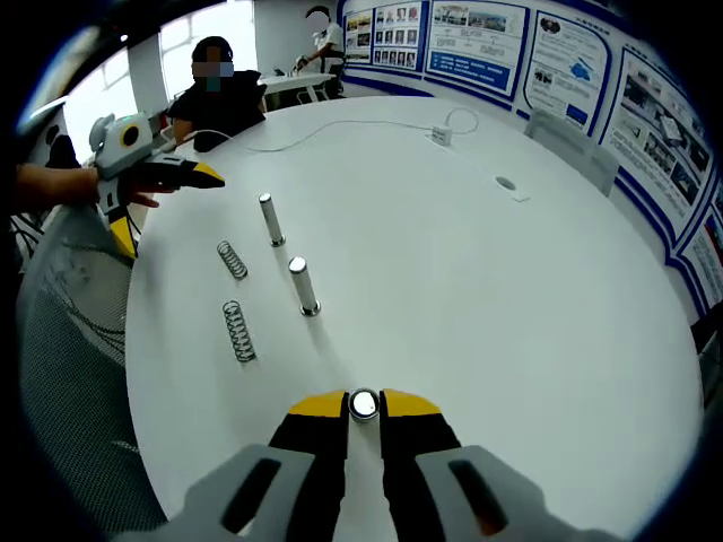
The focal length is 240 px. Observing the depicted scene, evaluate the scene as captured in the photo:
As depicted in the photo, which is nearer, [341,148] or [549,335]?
[549,335]

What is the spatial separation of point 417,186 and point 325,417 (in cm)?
30.8

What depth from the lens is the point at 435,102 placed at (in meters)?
0.765

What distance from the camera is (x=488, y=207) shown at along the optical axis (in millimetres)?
295

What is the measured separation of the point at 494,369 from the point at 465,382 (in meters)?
0.029

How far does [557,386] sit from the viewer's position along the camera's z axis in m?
0.149

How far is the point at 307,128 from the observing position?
466 mm

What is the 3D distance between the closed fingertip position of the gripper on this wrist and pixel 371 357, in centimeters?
4.5

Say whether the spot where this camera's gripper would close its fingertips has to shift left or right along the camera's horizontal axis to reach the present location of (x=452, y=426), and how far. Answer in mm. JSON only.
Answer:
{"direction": "right", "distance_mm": 58}

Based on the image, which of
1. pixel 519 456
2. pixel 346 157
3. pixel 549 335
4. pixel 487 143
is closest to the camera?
pixel 519 456

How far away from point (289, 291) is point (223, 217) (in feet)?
0.536

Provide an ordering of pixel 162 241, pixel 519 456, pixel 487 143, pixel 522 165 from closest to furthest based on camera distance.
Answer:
pixel 519 456 < pixel 162 241 < pixel 522 165 < pixel 487 143

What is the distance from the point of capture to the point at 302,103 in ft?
5.926

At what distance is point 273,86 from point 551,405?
2366 millimetres

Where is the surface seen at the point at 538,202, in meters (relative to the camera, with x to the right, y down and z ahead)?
(0.307, -0.137, 0.326)

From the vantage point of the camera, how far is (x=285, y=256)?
22.6cm

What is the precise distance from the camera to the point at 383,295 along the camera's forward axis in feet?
0.668

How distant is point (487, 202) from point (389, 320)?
0.796 feet

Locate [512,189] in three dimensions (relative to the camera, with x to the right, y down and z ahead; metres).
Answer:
(0.257, -0.159, 0.340)

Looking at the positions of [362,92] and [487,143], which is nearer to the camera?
[487,143]

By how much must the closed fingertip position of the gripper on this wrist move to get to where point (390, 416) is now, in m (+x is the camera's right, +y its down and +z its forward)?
(0.005, -0.009, -0.045)

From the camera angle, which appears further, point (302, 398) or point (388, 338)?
point (388, 338)

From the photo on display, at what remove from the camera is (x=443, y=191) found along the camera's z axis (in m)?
0.309

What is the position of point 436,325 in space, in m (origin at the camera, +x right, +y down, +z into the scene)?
(0.058, 0.038, 0.188)

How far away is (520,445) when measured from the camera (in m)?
0.123

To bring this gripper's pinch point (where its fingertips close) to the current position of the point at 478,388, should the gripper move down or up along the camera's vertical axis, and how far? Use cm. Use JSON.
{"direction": "down", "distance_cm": 2.3}

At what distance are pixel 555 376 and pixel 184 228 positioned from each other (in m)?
0.465
